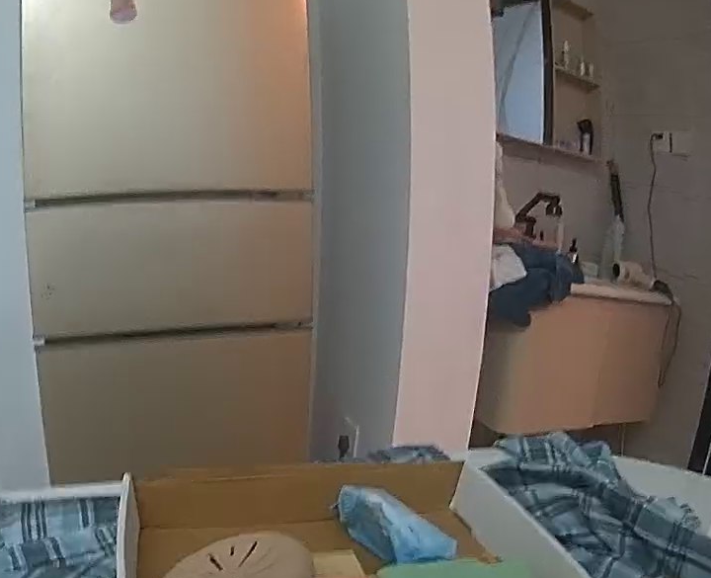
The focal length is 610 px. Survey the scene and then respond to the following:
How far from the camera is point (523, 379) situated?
1535 millimetres

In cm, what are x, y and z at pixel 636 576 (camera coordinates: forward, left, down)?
(33.5, -19.4, 16.5)

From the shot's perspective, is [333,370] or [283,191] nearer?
[283,191]

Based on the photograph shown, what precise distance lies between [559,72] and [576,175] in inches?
14.63

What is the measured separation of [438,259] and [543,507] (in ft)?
3.25

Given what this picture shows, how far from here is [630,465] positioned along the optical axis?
0.57 meters

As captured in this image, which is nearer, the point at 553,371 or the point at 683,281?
the point at 553,371

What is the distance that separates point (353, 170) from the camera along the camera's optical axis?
5.082ft

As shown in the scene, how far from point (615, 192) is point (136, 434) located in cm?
193.4

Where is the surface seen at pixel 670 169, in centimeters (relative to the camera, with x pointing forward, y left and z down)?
(197.1, -115.1, -49.3)

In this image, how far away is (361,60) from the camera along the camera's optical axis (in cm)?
146.9

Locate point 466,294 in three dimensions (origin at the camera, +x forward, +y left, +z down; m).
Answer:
(1.429, -0.263, 0.005)

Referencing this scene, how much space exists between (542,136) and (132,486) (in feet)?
6.52

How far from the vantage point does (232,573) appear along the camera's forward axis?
0.856ft

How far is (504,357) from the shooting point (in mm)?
1544

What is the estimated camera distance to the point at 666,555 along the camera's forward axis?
343 mm

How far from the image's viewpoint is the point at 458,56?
134.2 centimetres

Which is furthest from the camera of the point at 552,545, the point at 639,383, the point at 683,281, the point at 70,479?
the point at 683,281

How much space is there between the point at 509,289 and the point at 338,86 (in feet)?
2.23

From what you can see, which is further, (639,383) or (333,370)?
(639,383)

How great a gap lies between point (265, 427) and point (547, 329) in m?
0.80

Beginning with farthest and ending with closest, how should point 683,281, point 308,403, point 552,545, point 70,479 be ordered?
1. point 683,281
2. point 308,403
3. point 70,479
4. point 552,545

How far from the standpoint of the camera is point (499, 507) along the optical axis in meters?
0.37
